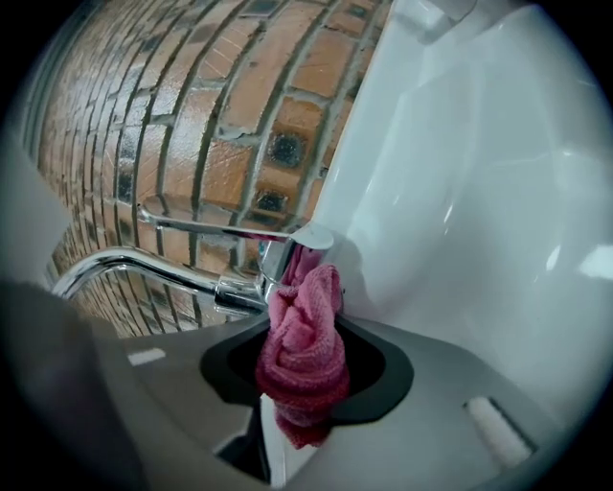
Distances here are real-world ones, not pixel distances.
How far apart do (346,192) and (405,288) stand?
9.7cm

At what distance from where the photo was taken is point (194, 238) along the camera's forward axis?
162 mm

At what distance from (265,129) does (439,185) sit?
16.0 centimetres

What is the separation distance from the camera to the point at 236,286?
0.11 metres

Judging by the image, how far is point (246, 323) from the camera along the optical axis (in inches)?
3.13

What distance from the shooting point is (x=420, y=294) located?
71 mm

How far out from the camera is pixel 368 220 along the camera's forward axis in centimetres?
11.7

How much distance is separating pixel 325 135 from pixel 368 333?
17.5 centimetres

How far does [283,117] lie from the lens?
0.12 m

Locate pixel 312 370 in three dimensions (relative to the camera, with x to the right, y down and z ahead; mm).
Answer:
(3, 72, 67)

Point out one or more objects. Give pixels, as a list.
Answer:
- faucet [272, 265]

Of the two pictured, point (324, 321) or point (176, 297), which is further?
point (176, 297)

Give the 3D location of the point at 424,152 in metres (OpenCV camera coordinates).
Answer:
(0.082, -0.063, 0.076)

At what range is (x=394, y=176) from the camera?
9.9 cm

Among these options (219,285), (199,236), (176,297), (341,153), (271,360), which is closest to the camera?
(271,360)

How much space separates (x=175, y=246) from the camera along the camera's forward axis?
0.16 m

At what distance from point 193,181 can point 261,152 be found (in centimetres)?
8.8

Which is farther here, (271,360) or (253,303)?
(253,303)
